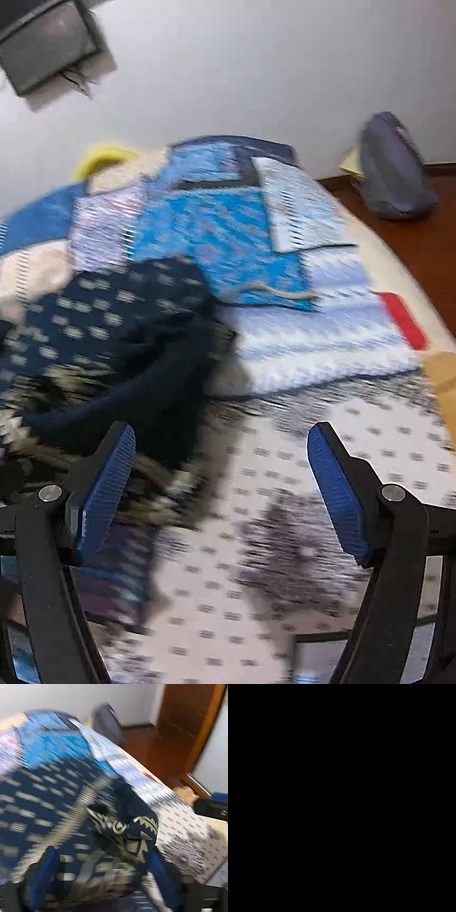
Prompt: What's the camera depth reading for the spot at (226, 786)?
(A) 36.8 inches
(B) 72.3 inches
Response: A

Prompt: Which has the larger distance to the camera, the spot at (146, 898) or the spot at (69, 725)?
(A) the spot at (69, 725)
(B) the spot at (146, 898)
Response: A

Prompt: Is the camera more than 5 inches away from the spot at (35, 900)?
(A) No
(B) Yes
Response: A

